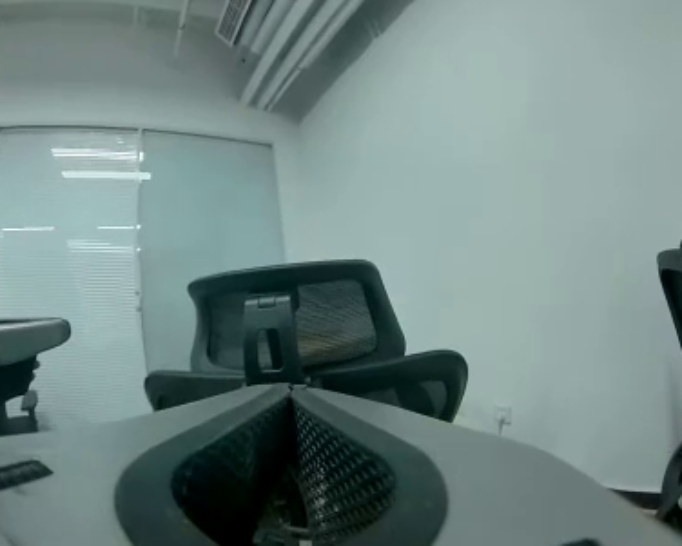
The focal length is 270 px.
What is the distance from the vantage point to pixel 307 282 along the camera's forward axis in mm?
335

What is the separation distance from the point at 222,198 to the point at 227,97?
953mm

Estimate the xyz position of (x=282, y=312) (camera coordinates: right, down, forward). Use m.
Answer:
(-0.062, 0.044, 0.290)

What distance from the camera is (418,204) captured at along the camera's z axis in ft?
4.63

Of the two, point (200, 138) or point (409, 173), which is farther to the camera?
point (200, 138)

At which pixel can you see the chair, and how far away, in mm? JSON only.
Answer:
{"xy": [294, 325], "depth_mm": 287}

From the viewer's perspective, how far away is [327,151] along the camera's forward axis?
198.8cm

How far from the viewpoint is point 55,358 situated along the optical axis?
43.93 inches

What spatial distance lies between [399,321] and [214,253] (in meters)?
1.30

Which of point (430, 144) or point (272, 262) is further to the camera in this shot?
point (272, 262)

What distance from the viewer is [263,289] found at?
0.33m

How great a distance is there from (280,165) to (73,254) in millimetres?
1700

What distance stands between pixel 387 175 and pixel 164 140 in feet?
5.26

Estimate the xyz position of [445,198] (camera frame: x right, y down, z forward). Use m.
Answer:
(0.512, -0.350, 1.286)

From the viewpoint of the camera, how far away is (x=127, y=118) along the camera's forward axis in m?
1.42

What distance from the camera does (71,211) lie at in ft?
3.97

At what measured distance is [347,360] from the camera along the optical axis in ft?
1.22
